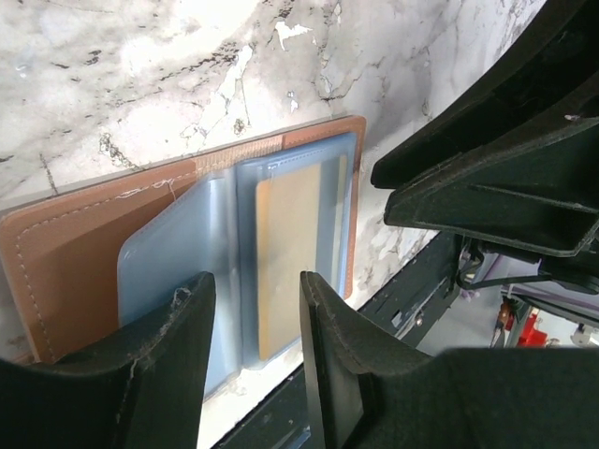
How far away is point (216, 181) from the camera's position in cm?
13.8

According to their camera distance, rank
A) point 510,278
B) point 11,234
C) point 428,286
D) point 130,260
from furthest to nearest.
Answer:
point 510,278, point 428,286, point 130,260, point 11,234

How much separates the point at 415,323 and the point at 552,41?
0.28 metres

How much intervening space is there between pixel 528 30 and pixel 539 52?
1.6 cm

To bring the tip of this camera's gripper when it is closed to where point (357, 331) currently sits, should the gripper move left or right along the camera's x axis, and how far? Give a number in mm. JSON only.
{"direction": "right", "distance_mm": 28}

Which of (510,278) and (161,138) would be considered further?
(510,278)

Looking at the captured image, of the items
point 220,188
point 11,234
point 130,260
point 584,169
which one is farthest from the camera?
point 584,169

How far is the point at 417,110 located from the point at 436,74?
29 millimetres

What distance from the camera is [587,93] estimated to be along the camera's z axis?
5.63 inches

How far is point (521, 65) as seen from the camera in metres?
0.17

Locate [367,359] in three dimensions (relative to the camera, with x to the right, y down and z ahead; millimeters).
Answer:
(12, 23, 70)

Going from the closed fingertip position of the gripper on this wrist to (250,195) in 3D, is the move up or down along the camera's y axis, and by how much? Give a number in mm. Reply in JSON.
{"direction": "up", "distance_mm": 31}

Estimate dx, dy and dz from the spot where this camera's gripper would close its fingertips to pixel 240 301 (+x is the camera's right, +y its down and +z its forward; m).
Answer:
(-0.009, 0.011, 0.017)

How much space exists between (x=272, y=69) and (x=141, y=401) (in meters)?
0.12

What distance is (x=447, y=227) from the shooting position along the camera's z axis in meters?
0.18

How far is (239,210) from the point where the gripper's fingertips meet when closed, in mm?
27

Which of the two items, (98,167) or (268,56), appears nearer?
(98,167)

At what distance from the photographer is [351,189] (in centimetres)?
21.0

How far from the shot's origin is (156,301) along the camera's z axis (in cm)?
13.0

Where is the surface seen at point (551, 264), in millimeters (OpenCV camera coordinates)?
(262, 42, 432)

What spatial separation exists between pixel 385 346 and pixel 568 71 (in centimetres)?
15.5

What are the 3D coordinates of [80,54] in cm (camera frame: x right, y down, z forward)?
(-5.3, -4.1, 9.5)

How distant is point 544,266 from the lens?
0.44 metres

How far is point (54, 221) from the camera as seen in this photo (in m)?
0.10

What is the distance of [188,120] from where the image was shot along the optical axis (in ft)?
0.41

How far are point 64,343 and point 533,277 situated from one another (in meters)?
0.46

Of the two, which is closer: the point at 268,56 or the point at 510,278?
the point at 268,56
